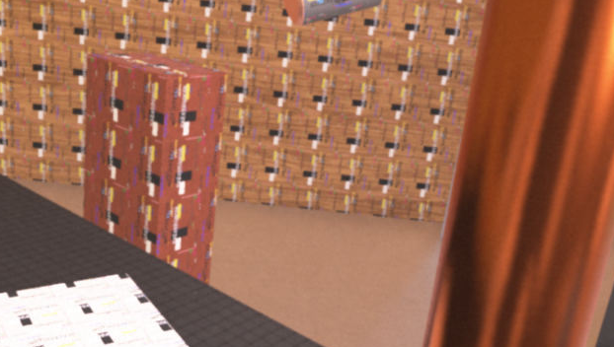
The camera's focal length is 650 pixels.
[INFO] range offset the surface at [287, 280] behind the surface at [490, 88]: 251.5 centimeters
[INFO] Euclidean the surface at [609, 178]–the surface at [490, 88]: 6.2 centimeters
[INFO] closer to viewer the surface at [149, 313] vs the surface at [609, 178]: the surface at [609, 178]
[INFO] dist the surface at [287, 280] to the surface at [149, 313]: 216.8 centimeters
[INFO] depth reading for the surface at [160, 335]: 62.3 centimeters
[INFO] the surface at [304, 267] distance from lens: 294.7 centimeters
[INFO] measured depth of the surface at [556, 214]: 27.8 centimeters
